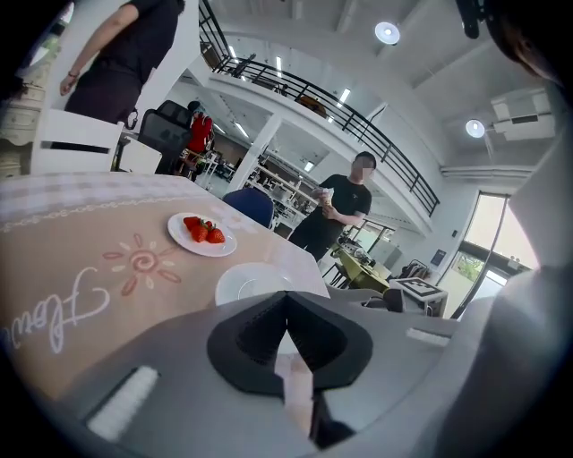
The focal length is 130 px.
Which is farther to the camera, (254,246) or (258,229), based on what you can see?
(258,229)

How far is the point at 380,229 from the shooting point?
179.44 inches

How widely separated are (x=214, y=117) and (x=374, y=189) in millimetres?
5553

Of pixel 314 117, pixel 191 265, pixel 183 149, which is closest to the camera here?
pixel 191 265

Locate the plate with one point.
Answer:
[252,282]

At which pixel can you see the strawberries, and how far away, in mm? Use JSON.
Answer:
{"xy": [203, 232], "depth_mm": 233}

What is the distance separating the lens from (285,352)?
0.140m

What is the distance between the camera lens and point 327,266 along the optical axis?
2.394 m

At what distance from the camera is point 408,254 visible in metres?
3.272

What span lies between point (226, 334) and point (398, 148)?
451.8cm

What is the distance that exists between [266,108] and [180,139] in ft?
7.699

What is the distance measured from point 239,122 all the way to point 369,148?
394.8 centimetres

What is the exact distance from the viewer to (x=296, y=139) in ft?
10.236

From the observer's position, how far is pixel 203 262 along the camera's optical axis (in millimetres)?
203

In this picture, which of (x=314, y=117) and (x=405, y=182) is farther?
(x=405, y=182)

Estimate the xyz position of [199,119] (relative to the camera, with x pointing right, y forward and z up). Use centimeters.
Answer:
(-112.5, 129.1, 140.0)

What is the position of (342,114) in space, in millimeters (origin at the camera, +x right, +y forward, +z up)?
(1357, 2562, 2743)

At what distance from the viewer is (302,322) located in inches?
3.19

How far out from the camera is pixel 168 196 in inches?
11.95
